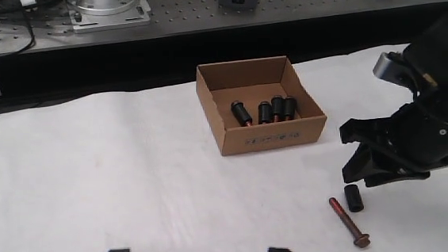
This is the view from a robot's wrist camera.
How wide does the cardboard box measure, in millimeters?
Answer:
160
How far away does the bolt at (362,241) sit from the point where this was shot, in millimeters?
Answer:
478
